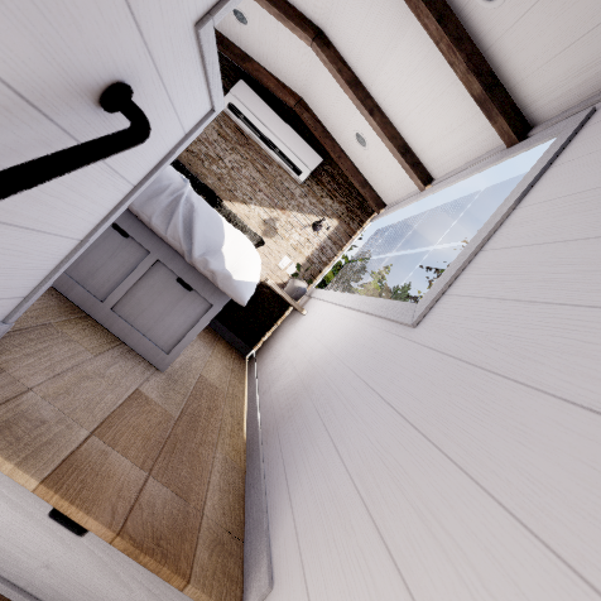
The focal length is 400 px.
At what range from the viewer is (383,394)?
4.29ft

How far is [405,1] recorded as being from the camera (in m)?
1.97

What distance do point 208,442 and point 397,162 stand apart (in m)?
2.72

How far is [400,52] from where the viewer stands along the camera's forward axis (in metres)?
2.42

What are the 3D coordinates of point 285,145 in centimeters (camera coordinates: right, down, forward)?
(-13, -160, 418)

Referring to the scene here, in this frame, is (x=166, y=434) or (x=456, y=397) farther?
(x=166, y=434)

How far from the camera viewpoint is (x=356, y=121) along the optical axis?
3510 millimetres

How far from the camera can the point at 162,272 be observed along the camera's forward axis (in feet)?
6.96

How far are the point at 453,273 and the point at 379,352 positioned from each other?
421mm

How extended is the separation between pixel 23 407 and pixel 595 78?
2.34 meters

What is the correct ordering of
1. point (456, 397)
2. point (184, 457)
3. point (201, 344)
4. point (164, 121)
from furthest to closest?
point (201, 344), point (184, 457), point (164, 121), point (456, 397)

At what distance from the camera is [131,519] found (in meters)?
1.07

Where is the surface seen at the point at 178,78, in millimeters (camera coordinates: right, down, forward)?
(-281, -522, 970)

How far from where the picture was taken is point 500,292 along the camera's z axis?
45.2 inches

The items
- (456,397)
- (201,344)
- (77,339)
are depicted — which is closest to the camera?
(456,397)

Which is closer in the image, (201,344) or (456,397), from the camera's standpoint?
(456,397)

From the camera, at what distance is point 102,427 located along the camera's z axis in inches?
52.6

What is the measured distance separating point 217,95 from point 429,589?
4.20 ft

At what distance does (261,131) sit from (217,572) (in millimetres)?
3888

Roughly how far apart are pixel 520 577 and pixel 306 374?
1.67 meters

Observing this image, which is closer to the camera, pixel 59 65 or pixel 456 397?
pixel 59 65

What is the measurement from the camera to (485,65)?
1.94 m

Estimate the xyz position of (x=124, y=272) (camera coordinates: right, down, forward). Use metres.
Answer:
(-0.87, -0.14, 2.10)
